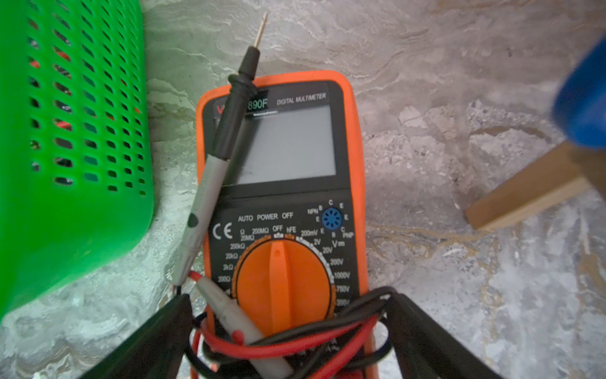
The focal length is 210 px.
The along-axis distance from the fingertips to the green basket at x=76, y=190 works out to 2 centimetres.
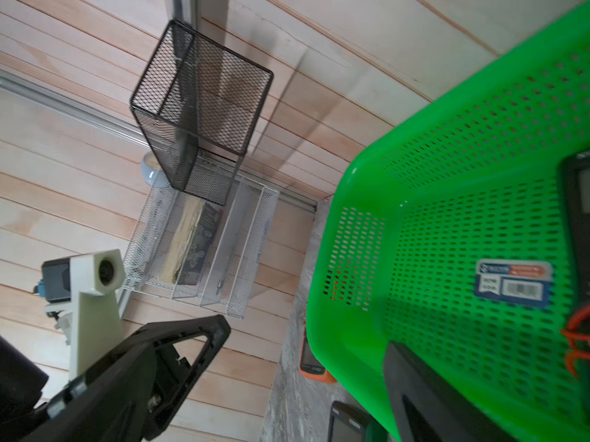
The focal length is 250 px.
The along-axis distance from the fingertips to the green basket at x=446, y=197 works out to 23 centimetres.
